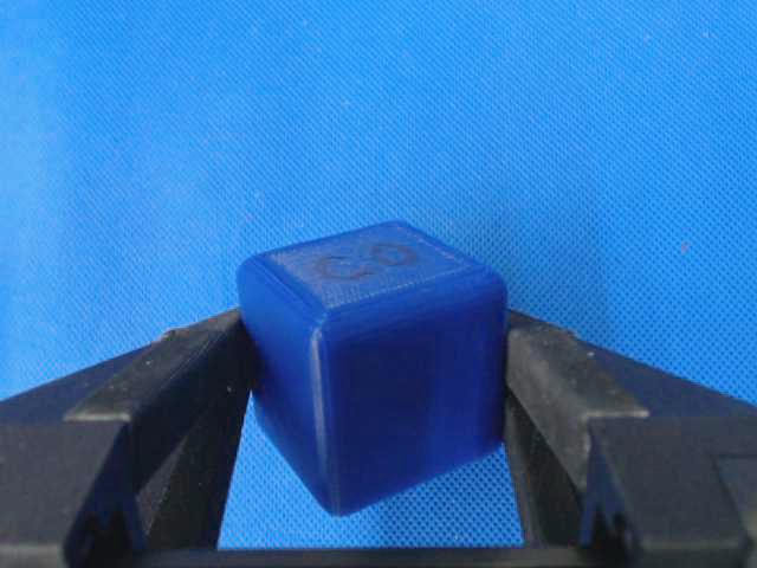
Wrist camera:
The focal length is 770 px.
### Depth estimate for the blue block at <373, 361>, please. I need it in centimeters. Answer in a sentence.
Looking through the camera, the blue block at <373, 361> is about 11.8 cm away.

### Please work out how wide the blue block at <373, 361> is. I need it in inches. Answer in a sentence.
The estimated width of the blue block at <373, 361> is 1.9 in.

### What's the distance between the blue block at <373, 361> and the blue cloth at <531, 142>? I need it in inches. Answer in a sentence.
The 3D distance between the blue block at <373, 361> and the blue cloth at <531, 142> comes to 4.0 in.

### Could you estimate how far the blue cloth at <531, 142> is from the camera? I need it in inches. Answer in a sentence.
Seen from the camera, the blue cloth at <531, 142> lies at a depth of 7.8 in.

